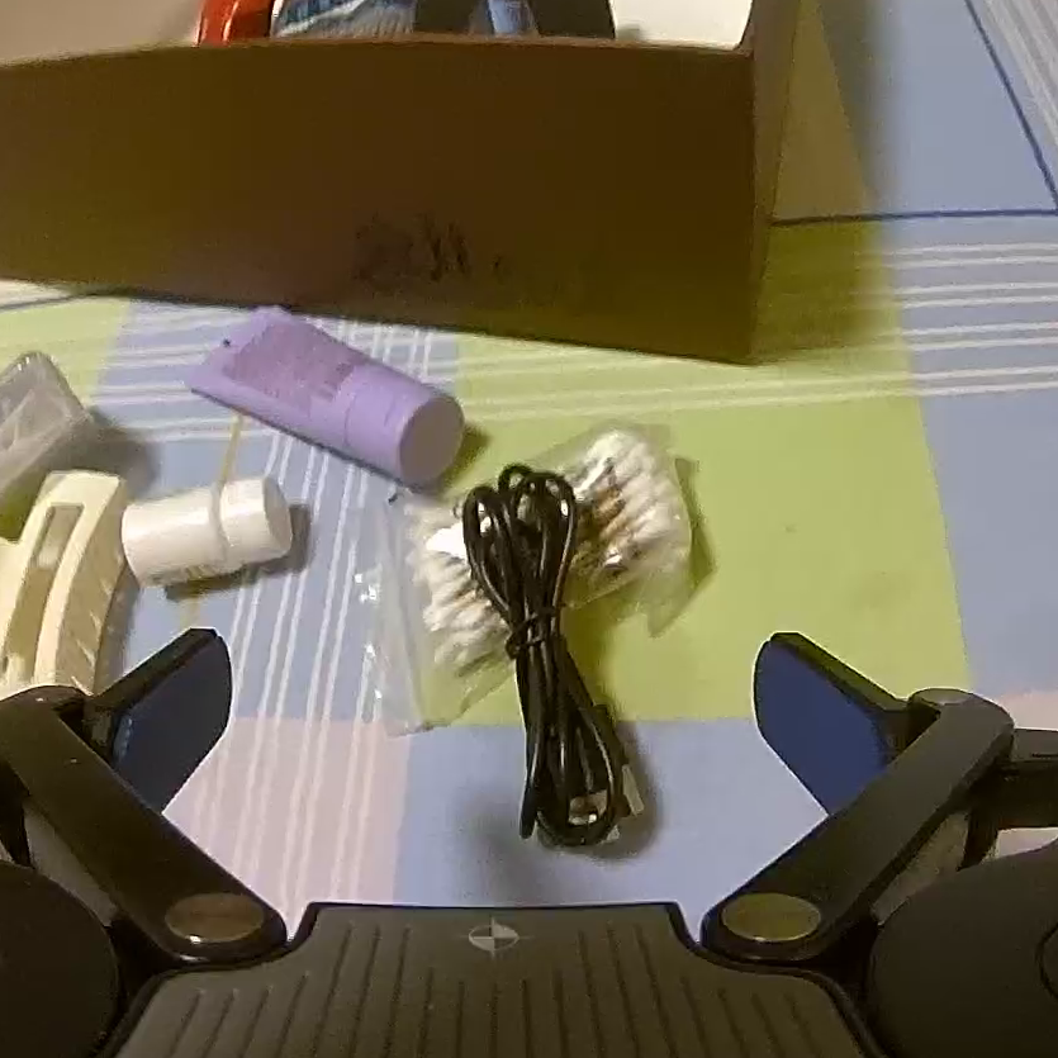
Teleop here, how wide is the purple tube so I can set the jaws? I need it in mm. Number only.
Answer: 31
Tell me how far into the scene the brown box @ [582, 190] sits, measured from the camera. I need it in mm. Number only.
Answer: 247
